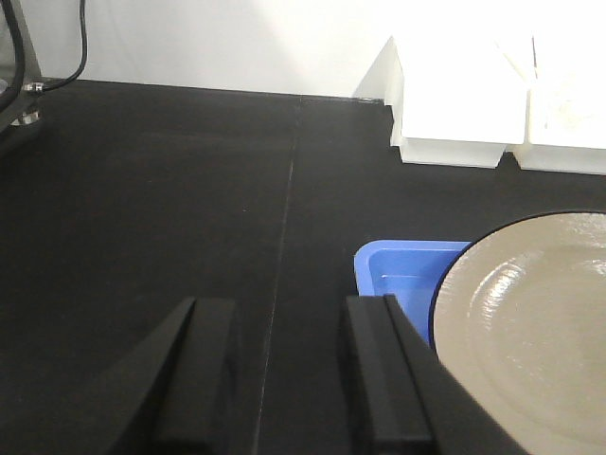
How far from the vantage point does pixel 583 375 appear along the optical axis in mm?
364

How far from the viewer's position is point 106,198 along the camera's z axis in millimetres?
566

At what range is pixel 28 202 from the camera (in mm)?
555

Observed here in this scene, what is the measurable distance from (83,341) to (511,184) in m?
0.529

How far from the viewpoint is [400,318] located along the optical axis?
0.103 m

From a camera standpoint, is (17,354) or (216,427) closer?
(216,427)

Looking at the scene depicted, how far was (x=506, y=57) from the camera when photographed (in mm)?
682

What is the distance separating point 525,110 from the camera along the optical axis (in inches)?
23.57

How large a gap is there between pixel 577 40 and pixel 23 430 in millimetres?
860

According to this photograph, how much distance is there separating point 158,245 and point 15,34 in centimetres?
38.2

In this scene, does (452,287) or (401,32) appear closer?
(452,287)

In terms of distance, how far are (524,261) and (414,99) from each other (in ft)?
0.882

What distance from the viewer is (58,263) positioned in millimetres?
478

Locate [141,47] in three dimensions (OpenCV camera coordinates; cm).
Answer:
(-24.3, -26.4, 78.5)

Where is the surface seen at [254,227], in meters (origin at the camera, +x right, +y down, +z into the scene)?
(-0.039, 0.024, 0.531)

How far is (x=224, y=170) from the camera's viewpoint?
2.046ft

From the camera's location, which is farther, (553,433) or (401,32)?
(401,32)

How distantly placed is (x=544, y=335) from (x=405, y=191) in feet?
0.818

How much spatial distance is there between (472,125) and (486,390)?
1.167ft

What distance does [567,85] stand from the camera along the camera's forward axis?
2.380 ft

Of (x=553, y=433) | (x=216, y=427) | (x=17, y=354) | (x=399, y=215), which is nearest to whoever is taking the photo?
(x=216, y=427)

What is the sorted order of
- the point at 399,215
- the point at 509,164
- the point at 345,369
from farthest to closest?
1. the point at 509,164
2. the point at 399,215
3. the point at 345,369

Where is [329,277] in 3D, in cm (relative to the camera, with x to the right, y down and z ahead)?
(4.1, 7.1, 47.2)
